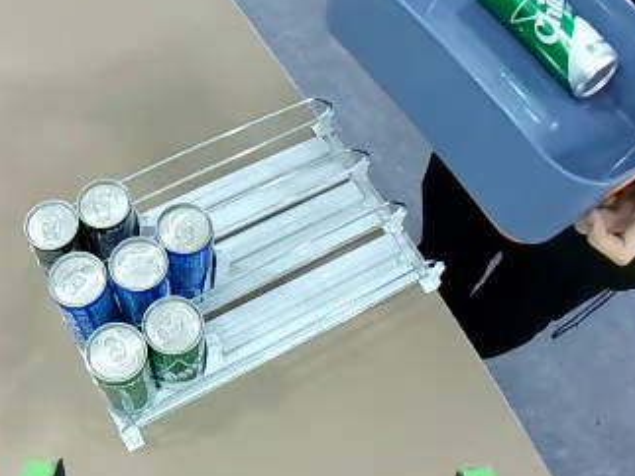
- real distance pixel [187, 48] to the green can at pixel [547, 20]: 19.3 inches.
